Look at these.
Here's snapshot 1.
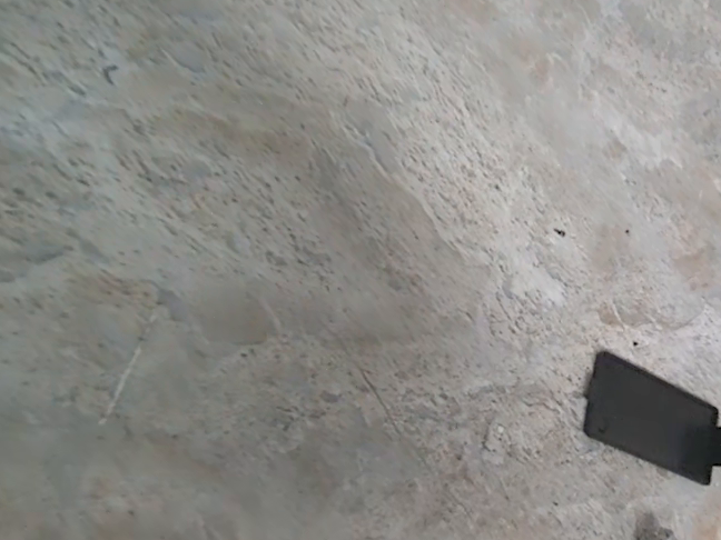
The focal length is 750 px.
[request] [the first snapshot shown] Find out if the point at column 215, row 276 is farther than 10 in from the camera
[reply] no
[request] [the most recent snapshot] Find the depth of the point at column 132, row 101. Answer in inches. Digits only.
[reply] 6.4
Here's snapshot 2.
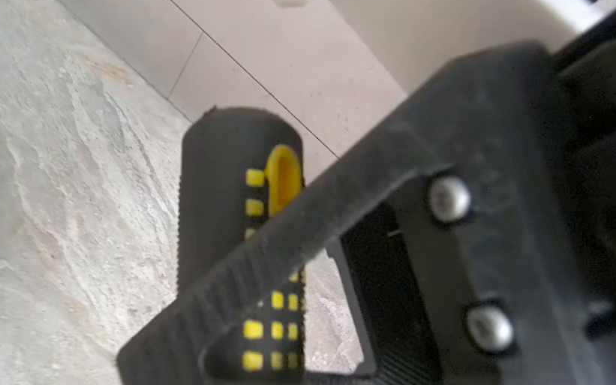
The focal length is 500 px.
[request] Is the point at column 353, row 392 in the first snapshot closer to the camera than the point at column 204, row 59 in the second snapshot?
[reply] yes
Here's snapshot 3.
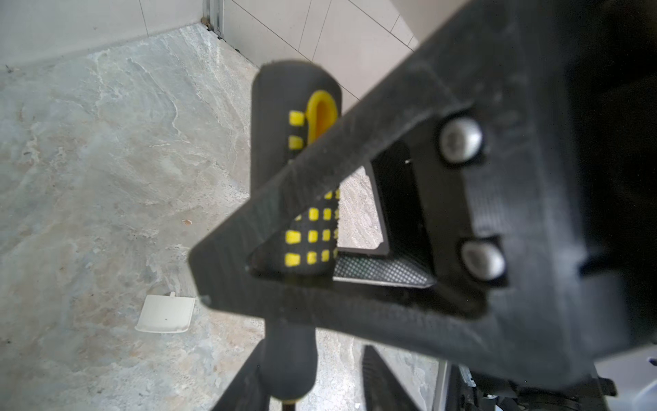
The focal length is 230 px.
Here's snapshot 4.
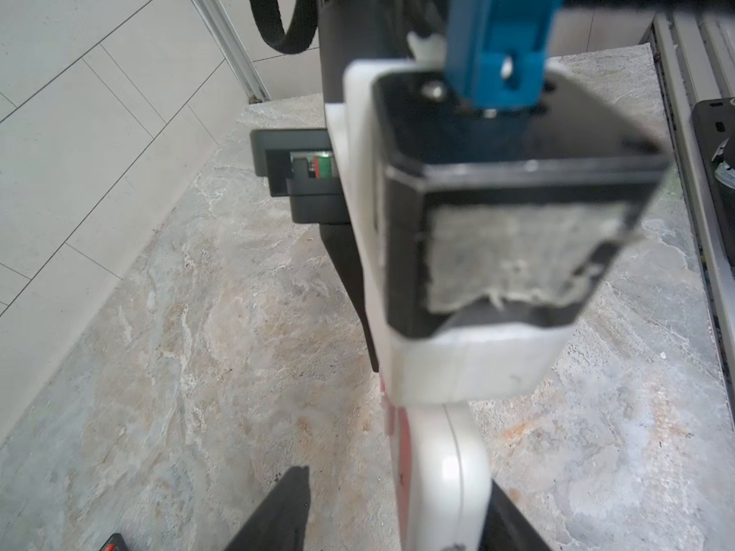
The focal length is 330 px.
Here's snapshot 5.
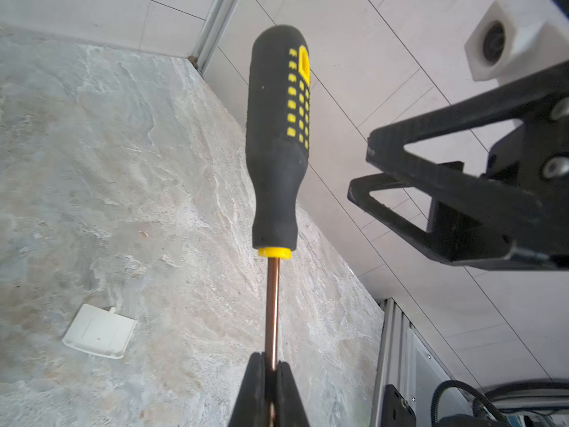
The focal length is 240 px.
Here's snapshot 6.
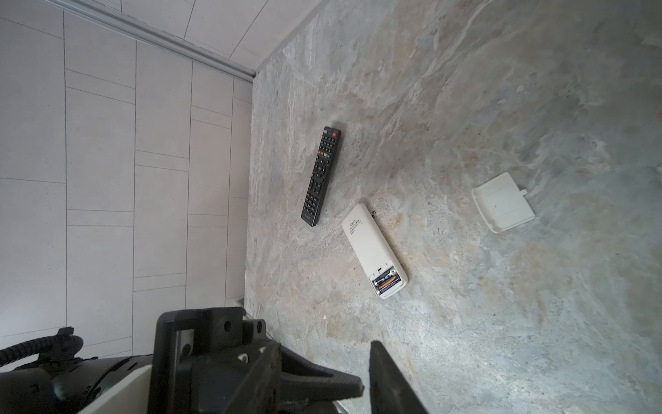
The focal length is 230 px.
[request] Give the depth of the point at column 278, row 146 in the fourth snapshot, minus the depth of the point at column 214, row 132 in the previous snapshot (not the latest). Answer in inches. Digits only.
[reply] -14.4
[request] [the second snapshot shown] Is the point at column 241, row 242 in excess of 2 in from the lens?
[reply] yes
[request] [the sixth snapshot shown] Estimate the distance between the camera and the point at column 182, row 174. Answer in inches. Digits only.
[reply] 28.0
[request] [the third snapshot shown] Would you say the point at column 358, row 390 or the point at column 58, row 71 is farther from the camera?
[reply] point at column 58, row 71
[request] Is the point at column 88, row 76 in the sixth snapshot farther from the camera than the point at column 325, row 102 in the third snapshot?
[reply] yes
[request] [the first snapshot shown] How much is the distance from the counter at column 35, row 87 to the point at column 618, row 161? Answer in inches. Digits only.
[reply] 6.1
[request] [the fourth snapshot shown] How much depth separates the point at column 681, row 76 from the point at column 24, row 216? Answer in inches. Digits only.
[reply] 3.1
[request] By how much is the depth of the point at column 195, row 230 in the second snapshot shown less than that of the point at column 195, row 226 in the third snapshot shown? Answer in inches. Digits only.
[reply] 8.2
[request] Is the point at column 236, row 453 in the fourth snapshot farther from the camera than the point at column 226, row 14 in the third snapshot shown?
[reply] no
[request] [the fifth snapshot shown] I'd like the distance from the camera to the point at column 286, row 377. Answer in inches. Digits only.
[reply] 2.9
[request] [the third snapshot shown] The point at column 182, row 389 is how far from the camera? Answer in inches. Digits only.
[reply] 9.1
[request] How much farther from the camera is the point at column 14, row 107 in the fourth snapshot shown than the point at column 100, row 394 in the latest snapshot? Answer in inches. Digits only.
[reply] 13.0
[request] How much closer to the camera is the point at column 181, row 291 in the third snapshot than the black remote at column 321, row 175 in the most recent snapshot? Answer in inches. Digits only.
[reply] 6.6
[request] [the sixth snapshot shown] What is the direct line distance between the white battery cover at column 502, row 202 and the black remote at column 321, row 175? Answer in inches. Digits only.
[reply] 11.0
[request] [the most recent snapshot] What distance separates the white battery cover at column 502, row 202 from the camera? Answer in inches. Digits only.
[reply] 9.2
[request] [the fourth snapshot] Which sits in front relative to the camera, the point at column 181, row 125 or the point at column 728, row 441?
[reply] point at column 728, row 441
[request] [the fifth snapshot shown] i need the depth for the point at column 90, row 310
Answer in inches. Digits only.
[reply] 7.8
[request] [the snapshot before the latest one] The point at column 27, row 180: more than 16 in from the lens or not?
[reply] no
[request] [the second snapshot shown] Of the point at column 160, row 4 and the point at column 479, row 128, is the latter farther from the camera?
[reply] no
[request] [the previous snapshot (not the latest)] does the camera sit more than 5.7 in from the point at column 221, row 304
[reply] yes
